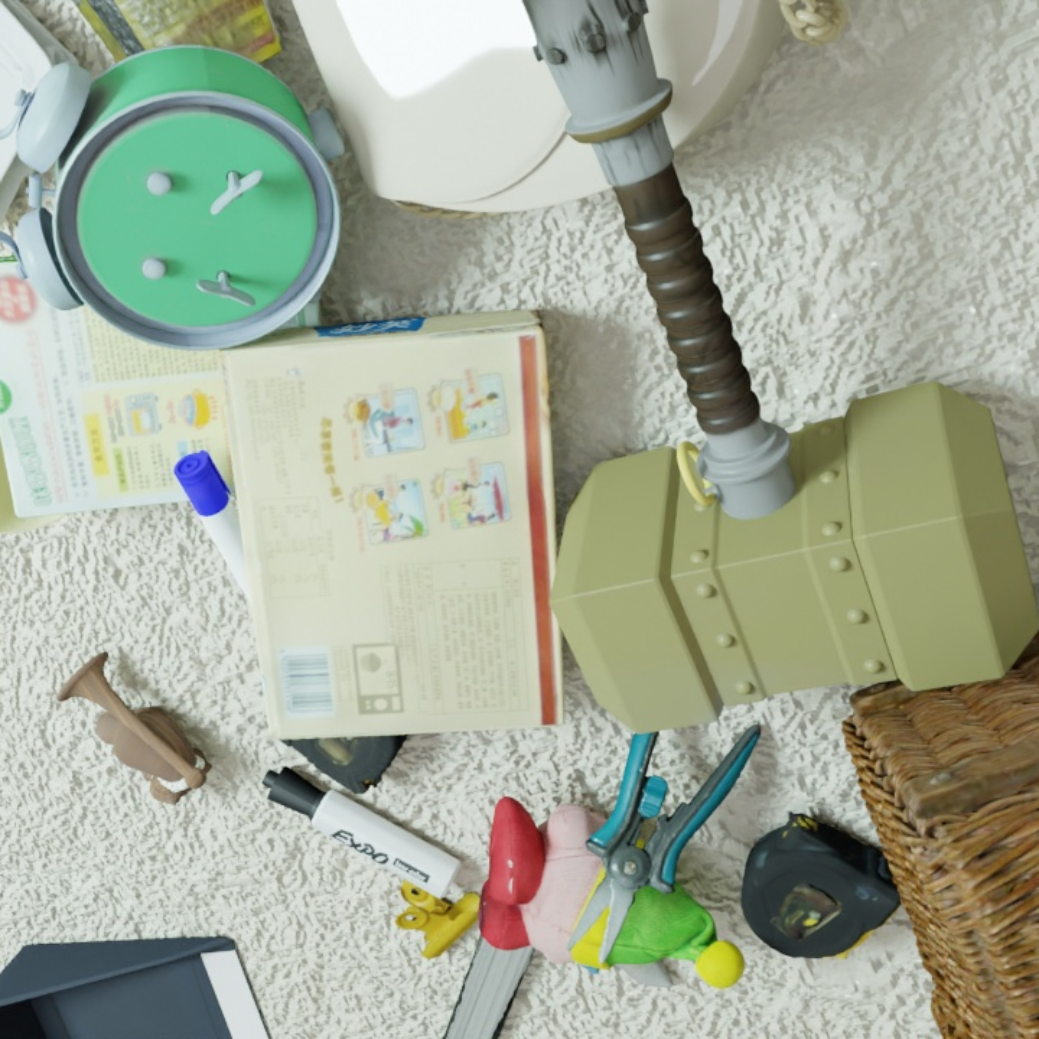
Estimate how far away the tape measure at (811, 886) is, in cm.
68.5
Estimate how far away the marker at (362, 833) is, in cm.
77.8
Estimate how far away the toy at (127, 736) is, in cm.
79.5
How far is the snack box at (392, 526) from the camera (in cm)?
66.0
